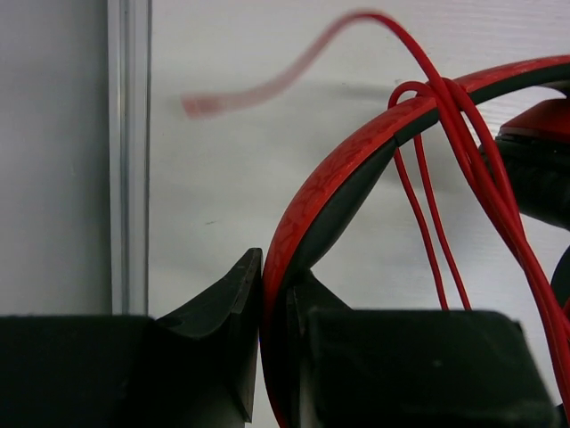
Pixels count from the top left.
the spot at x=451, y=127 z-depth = 9.8 centimeters
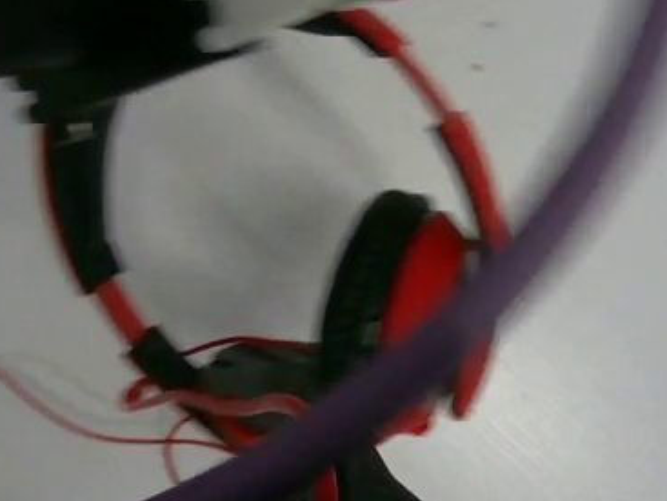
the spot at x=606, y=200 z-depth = 45.7 centimeters
